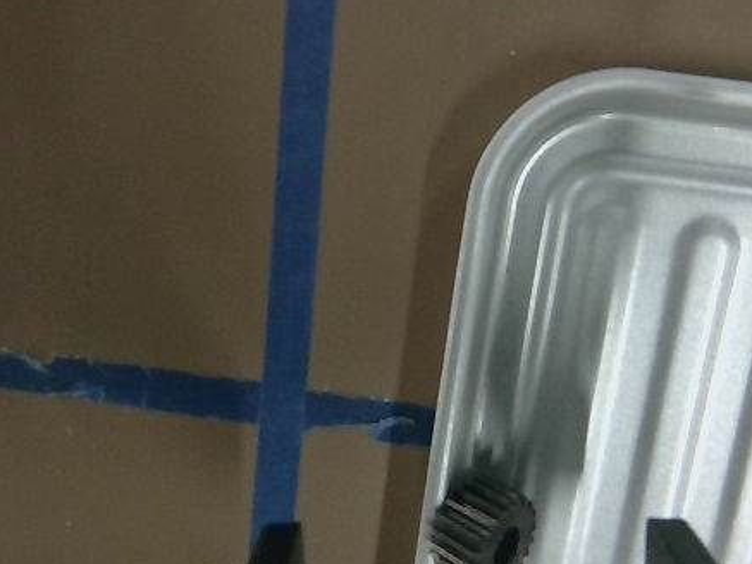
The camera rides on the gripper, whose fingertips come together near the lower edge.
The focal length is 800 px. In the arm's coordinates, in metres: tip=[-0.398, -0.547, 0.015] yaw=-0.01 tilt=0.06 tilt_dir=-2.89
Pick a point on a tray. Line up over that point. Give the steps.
Tray: pixel (706, 329)
Spot straight below the gripper: (472, 557)
Offset right in the image ~ 0.049 m
Offset up in the image ~ 0.042 m
Image right, in the arm's axes = (cos(yaw), sin(yaw)) = (cos(-0.01), sin(-0.01)) = (1.000, -0.010)
Image up, in the arm's axes = (-sin(yaw), cos(yaw)) = (0.010, 1.000)
Move = offset right * image right + offset up * image up = 0.049 * (1.000, -0.010) + 0.042 * (0.010, 1.000) = (0.049, 0.042) m
New position = tip + move = (-0.398, -0.547) + (0.049, 0.042) = (-0.349, -0.505) m
Length of the move = sqrt(0.049**2 + 0.042**2) = 0.065 m
Already lined up (within 0.02 m)? 0.065 >= 0.02, so no
